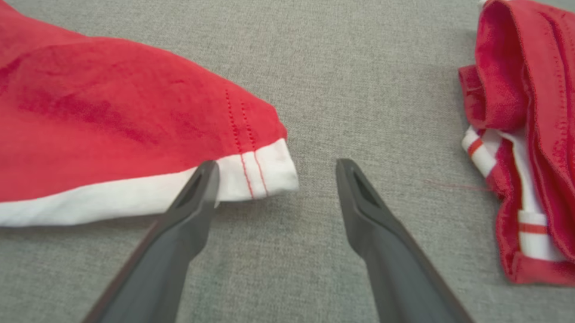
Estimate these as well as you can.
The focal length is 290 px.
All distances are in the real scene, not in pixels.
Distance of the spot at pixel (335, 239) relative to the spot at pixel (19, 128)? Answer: 152 mm
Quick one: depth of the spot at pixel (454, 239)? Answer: 132 mm
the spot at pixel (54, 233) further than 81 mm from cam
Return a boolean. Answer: true
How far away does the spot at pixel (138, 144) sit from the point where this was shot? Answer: 121 mm
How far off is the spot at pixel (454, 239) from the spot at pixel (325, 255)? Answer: 56 mm
